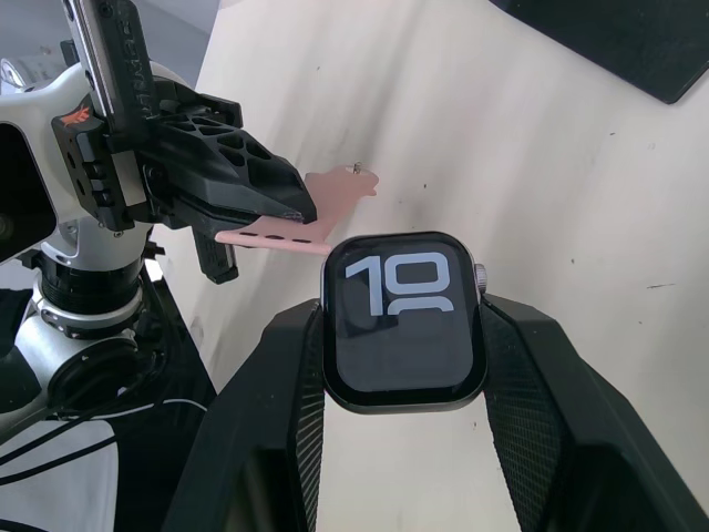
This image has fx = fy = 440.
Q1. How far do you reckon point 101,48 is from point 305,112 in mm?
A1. approximately 235 millimeters

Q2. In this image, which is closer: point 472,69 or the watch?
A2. the watch

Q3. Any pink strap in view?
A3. yes

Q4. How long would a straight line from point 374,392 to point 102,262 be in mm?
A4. approximately 243 millimeters

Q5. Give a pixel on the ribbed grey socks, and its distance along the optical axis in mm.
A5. The camera can't see the ribbed grey socks from here.

